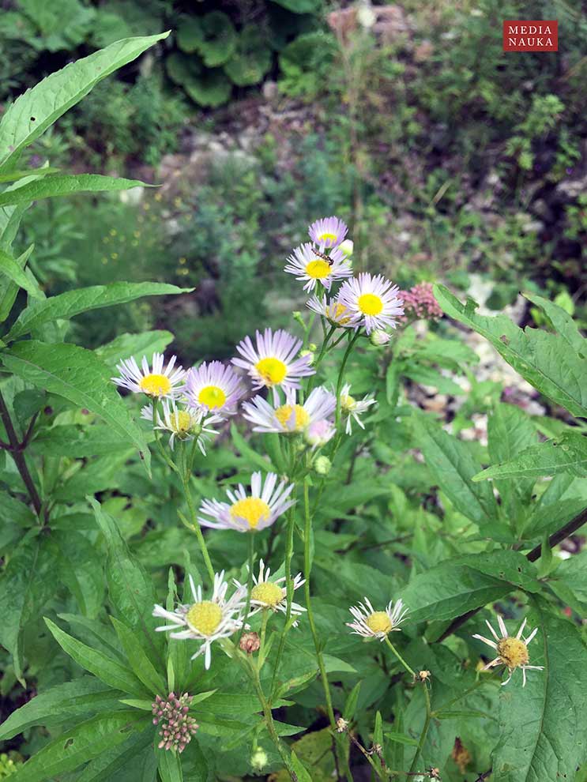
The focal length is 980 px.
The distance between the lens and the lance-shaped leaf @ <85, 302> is 9.9 in.
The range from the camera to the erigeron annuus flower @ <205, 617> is 7.9 in.
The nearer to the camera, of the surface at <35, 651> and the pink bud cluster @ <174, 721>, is the pink bud cluster @ <174, 721>.
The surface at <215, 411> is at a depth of 8.6 in.
